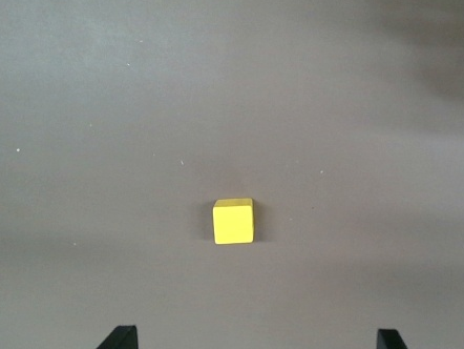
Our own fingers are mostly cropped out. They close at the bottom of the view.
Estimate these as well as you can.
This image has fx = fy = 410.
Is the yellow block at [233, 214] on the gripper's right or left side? The lateral correction needed for the yellow block at [233, 214] is to the left.
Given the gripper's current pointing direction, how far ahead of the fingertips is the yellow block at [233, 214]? The approach depth from the fingertips to the yellow block at [233, 214] is about 35.7 cm.
